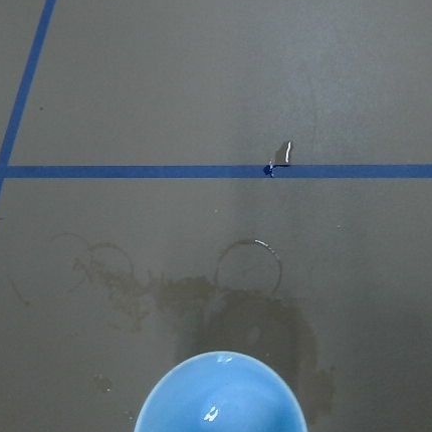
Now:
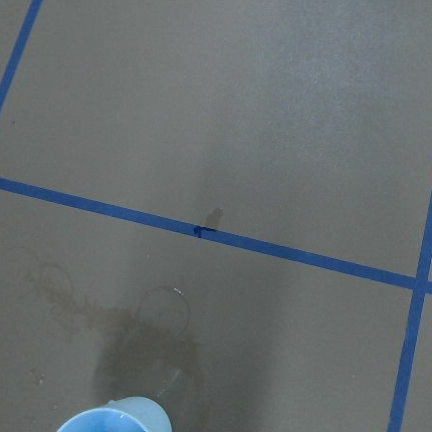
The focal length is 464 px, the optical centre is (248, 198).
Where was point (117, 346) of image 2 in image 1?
[198, 323]
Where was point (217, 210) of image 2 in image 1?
[285, 144]
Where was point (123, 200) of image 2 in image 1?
[174, 158]
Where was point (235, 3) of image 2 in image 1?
out of view
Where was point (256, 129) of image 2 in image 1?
[308, 55]
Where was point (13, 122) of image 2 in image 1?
[40, 108]
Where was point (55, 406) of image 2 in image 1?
[133, 416]
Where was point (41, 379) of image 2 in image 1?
[110, 384]
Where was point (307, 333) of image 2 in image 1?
out of view
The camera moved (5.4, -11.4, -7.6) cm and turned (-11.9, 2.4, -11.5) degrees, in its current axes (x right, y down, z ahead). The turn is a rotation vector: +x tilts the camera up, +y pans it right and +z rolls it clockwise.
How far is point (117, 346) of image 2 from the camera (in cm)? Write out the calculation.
Same point in image 1: (198, 323)
Lens distortion: small
Corrected for the turn = (198, 323) rotated by (11.9, -2.4, 11.5) degrees = (166, 211)
Parallax in y = 211 - 346 = -135 px
Pixels from centre = 211 - 198 = 13 px
Depth = (focal length · move down - pixels from centre · move ahead) / parallax = (464 · (-11.4) - 13 · (-7.6)) / (-135) = (-5289.6 - (-98.8)) / (-135) = -5190.8 / (-135) = 38.5 cm
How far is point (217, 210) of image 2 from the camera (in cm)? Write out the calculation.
Same point in image 1: (285, 144)
Lens distortion: small
Corrected for the turn = (285, 144) rotated by (11.9, -2.4, 11.5) degrees = (287, 50)
Parallax in y = 50 - 210 = -160 px
Pixels from centre = 50 - 198 = -148 px
Depth = (focal length · move down - pixels from centre · move ahead) / parallax = (464 · (-11.4) - (-148) · (-7.6)) / (-160) = (-5289.6 - 1124.8) / (-160) = -6414.4 / (-160) = 40.1 cm
